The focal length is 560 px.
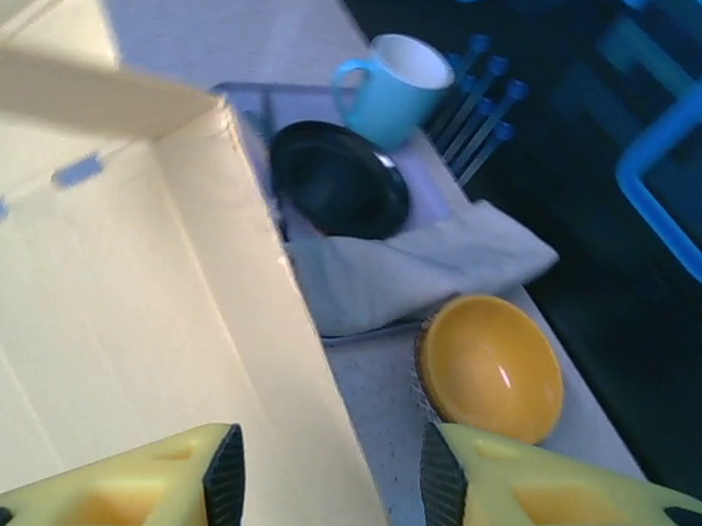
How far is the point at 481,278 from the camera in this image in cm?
47.5

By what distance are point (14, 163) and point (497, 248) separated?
17.01 inches

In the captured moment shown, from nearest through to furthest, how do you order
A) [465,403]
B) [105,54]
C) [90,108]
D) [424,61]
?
1. [90,108]
2. [105,54]
3. [465,403]
4. [424,61]

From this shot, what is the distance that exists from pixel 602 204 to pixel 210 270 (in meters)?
0.452

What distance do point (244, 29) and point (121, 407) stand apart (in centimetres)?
59.4

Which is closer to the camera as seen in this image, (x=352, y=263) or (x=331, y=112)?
(x=352, y=263)

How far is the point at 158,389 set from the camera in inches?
6.35

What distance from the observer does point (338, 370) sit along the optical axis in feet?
1.443

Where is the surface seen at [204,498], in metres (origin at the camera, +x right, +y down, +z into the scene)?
(-0.018, 0.029, 0.068)

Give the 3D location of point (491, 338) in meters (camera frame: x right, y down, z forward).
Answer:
(0.109, 0.058, 0.438)

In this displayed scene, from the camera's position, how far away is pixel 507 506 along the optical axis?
6.4 centimetres

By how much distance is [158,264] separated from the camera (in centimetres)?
14.8

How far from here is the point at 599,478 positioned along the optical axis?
0.071 meters

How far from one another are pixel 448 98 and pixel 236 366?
1.814ft

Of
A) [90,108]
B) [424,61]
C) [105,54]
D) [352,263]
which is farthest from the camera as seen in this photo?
[424,61]

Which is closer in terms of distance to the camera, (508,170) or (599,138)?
(599,138)

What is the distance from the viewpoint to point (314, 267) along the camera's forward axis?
445mm

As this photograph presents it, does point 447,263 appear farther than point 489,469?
Yes

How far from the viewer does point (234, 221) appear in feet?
0.415

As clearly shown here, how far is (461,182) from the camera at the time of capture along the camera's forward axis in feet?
2.101

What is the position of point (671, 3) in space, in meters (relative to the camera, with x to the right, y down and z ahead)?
(0.249, -0.202, 0.433)

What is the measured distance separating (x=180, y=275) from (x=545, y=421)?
33.3 centimetres

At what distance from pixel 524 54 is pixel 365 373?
34.9cm
